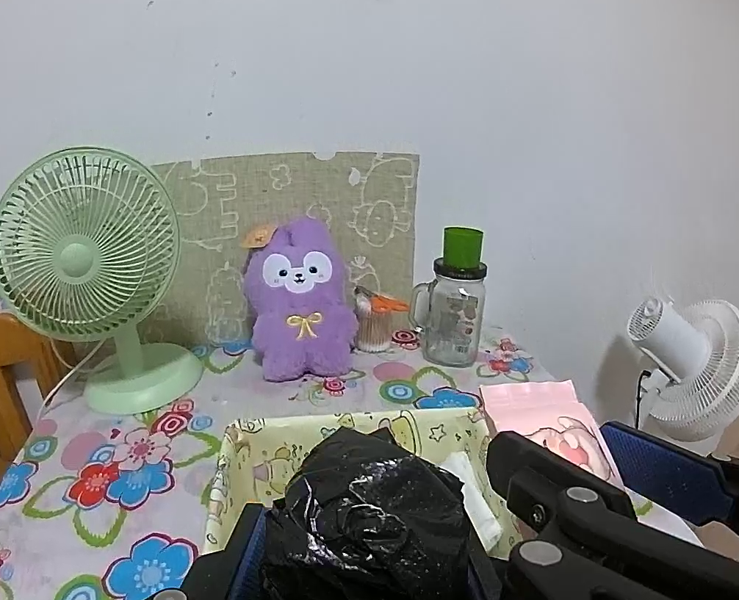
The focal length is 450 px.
Please report the distance between the lens and the surface at (x=367, y=230).
About 690 mm.
Please report the distance between the lens and the surface at (x=267, y=469).
About 329 mm.
Please report the distance between the lens and the surface at (x=438, y=518).
About 80 mm.
Please report the distance between the lens and the surface at (x=490, y=149).
About 687 mm.
Please report the distance between the lens and the surface at (x=726, y=289).
About 911 mm.
Please report the distance between the lens and the surface at (x=571, y=454).
About 129 mm.
